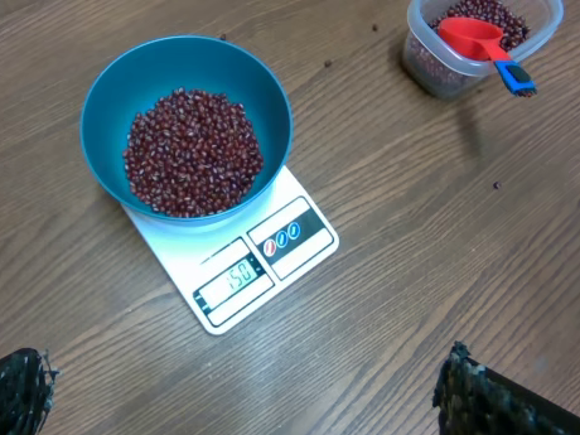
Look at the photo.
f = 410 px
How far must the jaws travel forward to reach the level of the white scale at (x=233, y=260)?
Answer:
25.4 cm
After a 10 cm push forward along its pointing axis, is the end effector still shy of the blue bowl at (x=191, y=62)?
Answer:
Yes
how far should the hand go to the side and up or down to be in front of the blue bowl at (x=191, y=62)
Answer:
5.1 cm to the left / 4.4 cm up
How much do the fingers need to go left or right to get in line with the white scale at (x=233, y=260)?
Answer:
1.2 cm to the left
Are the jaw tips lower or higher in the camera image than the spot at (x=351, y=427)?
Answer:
Higher
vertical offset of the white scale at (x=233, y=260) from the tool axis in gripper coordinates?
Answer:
12.0 cm down
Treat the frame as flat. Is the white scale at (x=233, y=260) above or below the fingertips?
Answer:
Above
